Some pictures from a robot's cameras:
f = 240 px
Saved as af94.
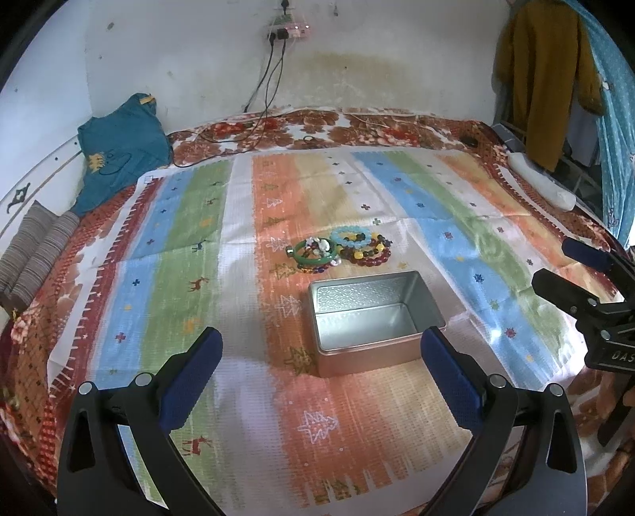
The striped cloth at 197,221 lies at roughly 44.9 centimeters from the camera.
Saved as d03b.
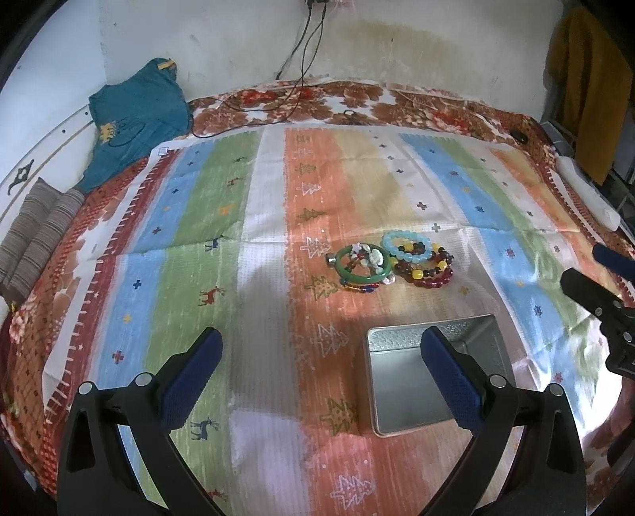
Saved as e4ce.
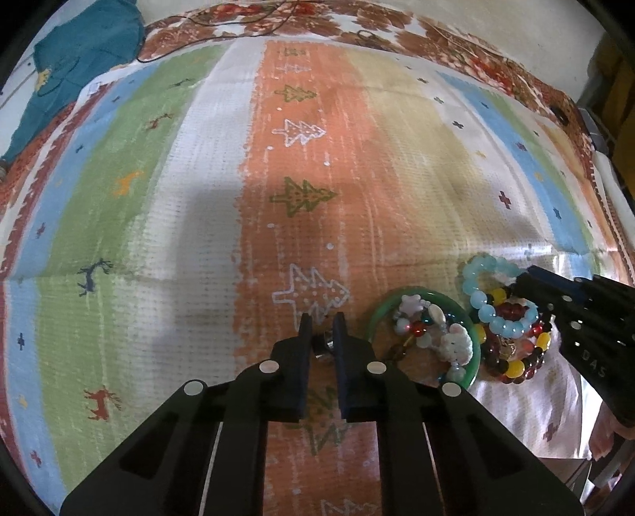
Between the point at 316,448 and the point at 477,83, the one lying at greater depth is the point at 477,83.
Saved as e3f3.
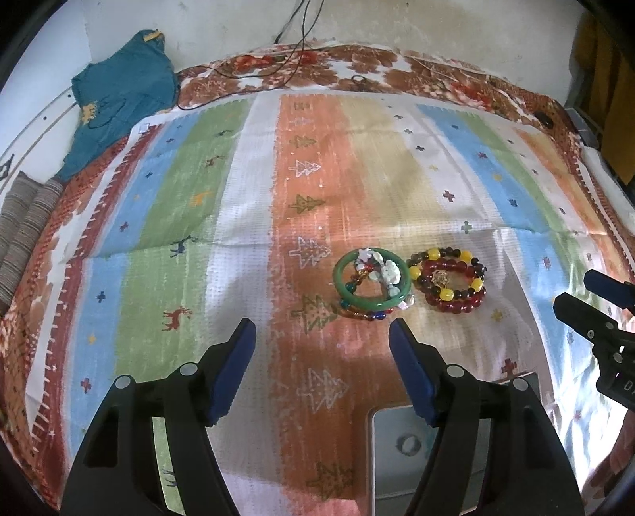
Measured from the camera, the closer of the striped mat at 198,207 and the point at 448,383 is the point at 448,383.
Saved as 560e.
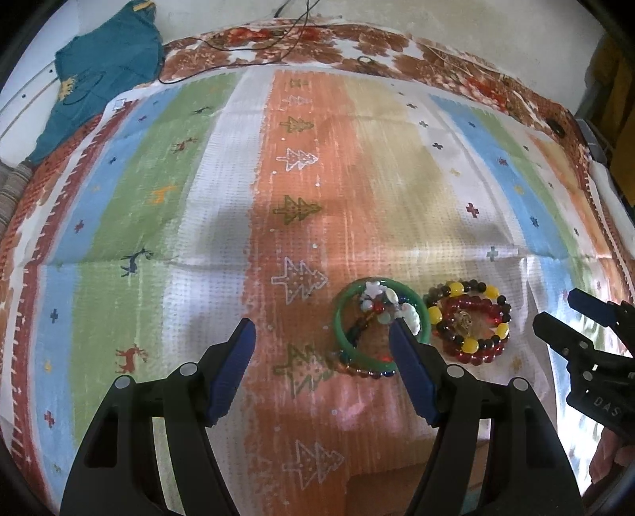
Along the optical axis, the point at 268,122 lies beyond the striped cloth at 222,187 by 5.1 centimeters.
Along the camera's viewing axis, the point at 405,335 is 9.7 centimeters out.
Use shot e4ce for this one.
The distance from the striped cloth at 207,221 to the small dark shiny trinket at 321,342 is 9.5 centimeters.
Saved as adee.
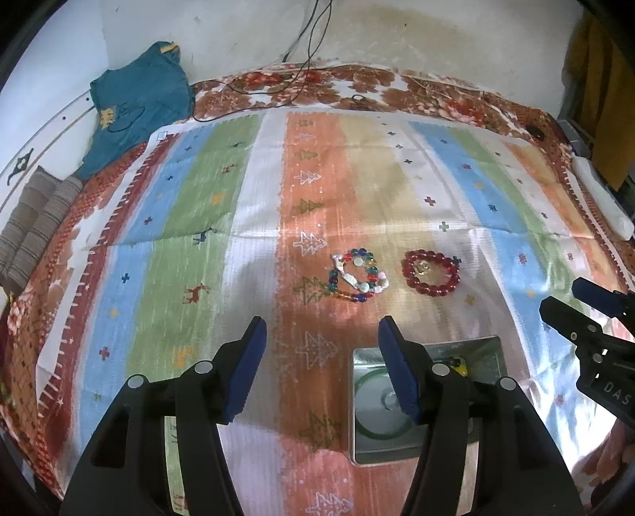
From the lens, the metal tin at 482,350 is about 18.0 centimeters away.
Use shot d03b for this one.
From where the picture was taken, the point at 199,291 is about 27.8 centimeters away.
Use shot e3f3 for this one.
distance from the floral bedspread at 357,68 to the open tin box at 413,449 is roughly 79.9 centimeters
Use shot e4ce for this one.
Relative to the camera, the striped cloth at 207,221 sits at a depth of 13.4 centimeters.
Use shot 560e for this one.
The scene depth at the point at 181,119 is 26.2 centimeters.
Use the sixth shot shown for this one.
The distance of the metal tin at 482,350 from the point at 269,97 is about 74.7 centimeters.
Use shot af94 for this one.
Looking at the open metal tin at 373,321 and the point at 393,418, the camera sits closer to the point at 393,418.
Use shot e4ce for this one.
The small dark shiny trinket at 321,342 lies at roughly 11.6 centimeters from the camera.
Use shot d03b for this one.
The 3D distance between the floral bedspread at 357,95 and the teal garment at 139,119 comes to 73.9 centimeters.
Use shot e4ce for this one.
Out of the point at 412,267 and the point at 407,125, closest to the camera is the point at 412,267.
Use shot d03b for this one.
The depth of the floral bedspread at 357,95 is 69.8 centimeters.
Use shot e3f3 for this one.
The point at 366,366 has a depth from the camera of 19.0 centimeters.
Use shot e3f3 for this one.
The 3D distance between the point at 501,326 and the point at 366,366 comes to 15.2 centimeters.
